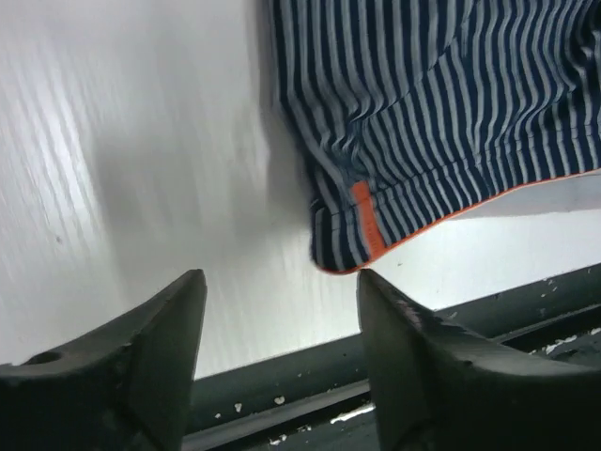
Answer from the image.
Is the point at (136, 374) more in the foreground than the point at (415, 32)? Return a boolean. True
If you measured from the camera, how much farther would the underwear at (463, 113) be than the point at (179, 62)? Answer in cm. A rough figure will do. 4cm
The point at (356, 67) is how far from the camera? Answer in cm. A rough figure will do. 16cm
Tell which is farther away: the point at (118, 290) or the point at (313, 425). The point at (313, 425)
